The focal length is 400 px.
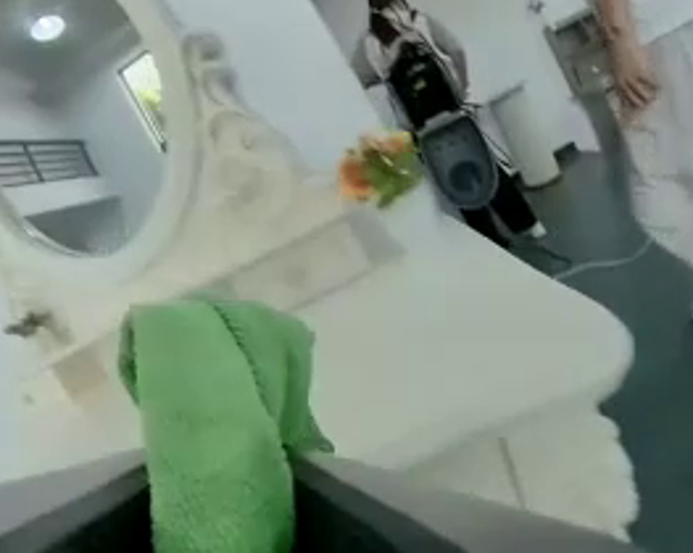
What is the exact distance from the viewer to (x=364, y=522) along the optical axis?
0.234ft

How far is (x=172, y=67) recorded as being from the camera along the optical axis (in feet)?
1.658

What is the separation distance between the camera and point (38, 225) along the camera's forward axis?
60.4 centimetres

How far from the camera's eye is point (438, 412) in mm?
259

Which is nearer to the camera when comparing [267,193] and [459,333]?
[459,333]

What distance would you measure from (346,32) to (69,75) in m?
2.801

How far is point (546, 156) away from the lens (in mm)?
2812

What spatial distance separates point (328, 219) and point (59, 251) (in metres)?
0.523

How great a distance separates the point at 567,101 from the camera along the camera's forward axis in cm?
315.9

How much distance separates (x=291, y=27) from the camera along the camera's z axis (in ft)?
1.744

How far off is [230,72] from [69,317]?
539 mm

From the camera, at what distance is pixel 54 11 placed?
19.38 inches

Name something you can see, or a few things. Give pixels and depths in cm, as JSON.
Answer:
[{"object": "tabletop", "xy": [446, 314], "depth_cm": 34.1}, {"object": "green cloth", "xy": [214, 472], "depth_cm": 7.8}]

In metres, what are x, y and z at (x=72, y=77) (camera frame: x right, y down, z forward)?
(-0.474, -0.362, 0.543)

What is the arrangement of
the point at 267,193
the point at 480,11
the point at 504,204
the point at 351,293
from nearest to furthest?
the point at 351,293
the point at 267,193
the point at 504,204
the point at 480,11

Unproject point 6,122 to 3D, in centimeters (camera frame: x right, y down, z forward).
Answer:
(-63.7, -29.9, 54.3)

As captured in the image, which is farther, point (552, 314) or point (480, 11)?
point (480, 11)
